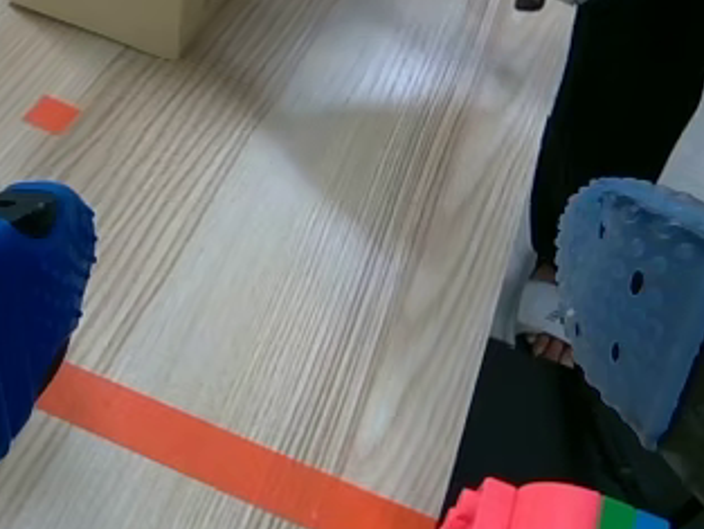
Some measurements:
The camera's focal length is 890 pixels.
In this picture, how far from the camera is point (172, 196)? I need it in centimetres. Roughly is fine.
36 centimetres

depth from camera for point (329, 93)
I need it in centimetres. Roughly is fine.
41 centimetres

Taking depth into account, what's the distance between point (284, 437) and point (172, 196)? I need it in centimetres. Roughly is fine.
11 centimetres

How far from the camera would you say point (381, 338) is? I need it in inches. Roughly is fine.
13 inches

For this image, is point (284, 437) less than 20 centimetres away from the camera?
No

